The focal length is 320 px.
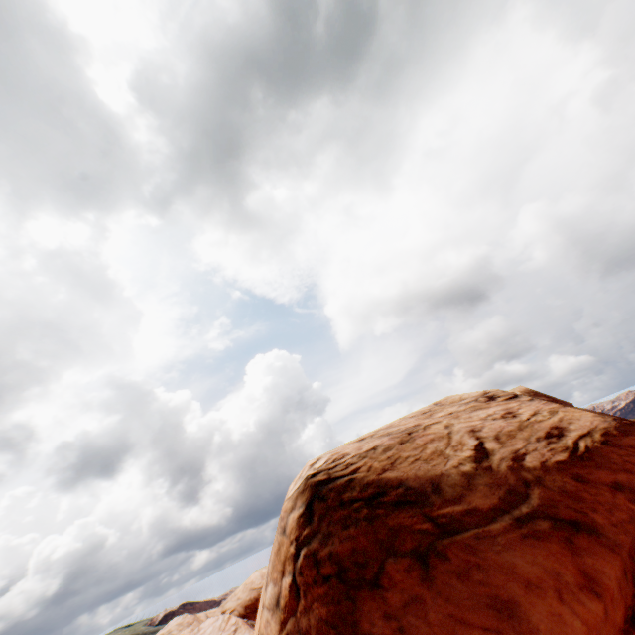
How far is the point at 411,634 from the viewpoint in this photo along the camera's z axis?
4828 millimetres

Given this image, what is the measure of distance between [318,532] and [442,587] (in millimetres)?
2258

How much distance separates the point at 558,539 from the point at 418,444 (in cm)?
321

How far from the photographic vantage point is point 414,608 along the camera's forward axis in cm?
496

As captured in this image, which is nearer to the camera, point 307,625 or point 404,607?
point 404,607

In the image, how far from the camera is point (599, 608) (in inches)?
176

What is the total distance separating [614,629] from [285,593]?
520 cm

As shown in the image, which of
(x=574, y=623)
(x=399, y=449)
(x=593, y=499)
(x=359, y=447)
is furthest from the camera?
(x=359, y=447)

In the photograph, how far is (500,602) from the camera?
182 inches

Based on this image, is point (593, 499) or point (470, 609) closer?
point (470, 609)

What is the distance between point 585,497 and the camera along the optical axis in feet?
18.2

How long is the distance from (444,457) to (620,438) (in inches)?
138

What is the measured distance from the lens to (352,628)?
514 centimetres

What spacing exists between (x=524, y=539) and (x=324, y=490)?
3542mm

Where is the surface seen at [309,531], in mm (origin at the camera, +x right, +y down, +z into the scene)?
(-166, 4198, 6234)

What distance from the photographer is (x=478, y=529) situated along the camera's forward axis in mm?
5426

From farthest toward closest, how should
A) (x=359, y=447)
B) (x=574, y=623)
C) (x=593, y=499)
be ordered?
(x=359, y=447) → (x=593, y=499) → (x=574, y=623)

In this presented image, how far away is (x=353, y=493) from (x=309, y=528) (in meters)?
1.09

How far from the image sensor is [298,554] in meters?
6.11

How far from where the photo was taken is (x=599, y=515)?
17.4ft

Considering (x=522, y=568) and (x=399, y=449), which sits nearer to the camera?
(x=522, y=568)

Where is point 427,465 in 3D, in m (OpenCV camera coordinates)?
(2.37, 3.20, 6.86)

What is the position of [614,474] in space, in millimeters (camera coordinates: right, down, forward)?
(5451, 2885, 5824)
